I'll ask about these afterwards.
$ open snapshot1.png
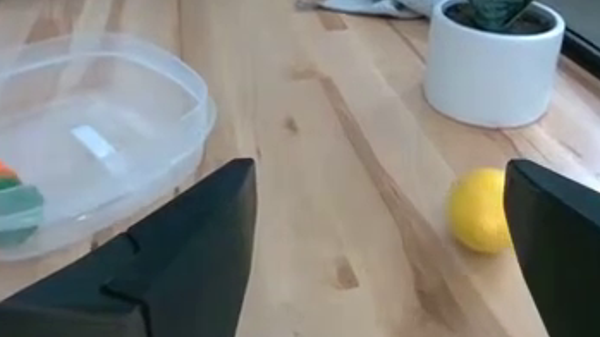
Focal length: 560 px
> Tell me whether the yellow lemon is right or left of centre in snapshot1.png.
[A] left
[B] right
[B] right
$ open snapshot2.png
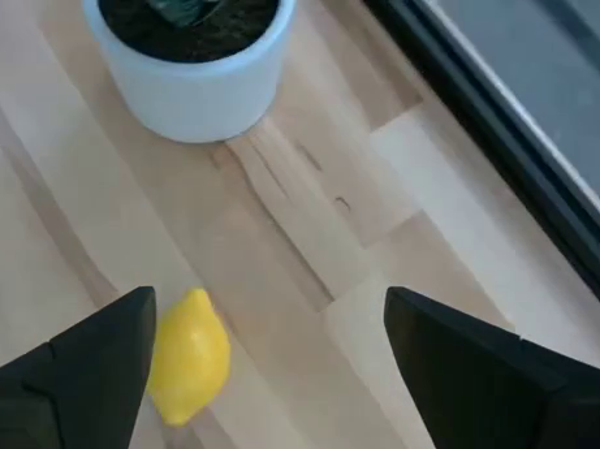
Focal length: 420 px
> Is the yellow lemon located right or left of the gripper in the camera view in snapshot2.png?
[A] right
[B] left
[B] left
